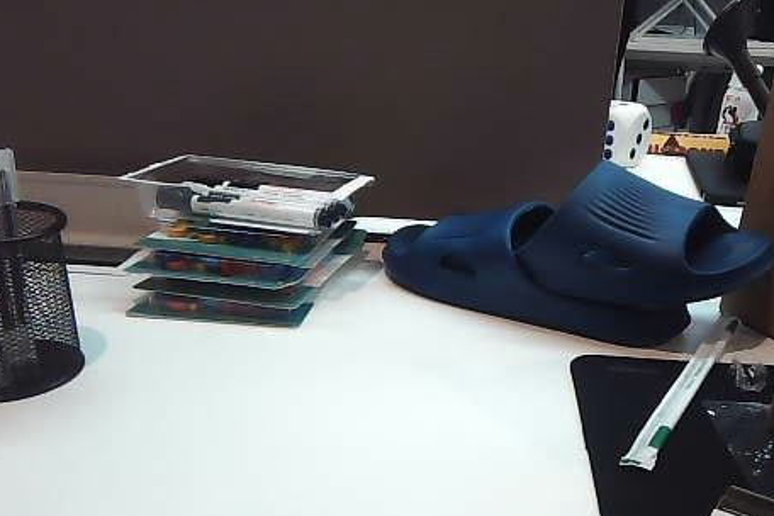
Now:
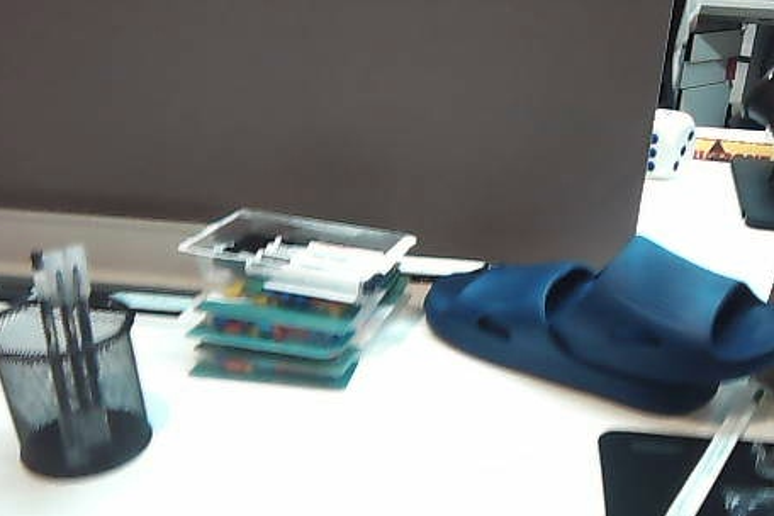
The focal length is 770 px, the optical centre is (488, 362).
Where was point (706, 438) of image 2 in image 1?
[683, 361]
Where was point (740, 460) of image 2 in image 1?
[719, 378]
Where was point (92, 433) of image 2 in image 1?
[16, 352]
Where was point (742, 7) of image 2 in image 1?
[684, 52]
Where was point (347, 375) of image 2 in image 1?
[301, 313]
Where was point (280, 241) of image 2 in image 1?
[229, 184]
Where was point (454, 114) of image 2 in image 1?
[410, 60]
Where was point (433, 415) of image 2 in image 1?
[394, 346]
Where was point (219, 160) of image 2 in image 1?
[165, 113]
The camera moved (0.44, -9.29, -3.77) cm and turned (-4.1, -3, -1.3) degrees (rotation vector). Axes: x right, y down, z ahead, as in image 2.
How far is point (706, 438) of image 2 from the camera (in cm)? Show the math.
In image 1: (683, 361)
Lens distortion: small
Without the rotation = (683, 361) rotated by (4.1, 3, 1.3) degrees = (728, 310)
Parallax in y = 310 - 438 = -128 px
Pixels from centre = 310 - 362 = -52 px
Depth = (focal length × move down - pixels from centre × move ahead) / parallax = (770 × (-9.29) - (-52) × (-3.77)) / (-128) = (-7153.3 - 196.04) / (-128) = -7349.34 / (-128) = 57.4 cm
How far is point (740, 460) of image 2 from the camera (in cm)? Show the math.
In image 1: (719, 378)
Lens distortion: small
Without the rotation = (719, 378) rotated by (4.1, 3, 1.3) degrees = (764, 328)
Parallax in y = 328 - 460 = -132 px
Pixels from centre = 328 - 362 = -34 px
Depth = (focal length × move down - pixels from centre × move ahead) / parallax = (770 × (-9.29) - (-34) × (-3.77)) / (-132) = (-7153.3 - 128.18) / (-132) = -7281.48 / (-132) = 55.2 cm
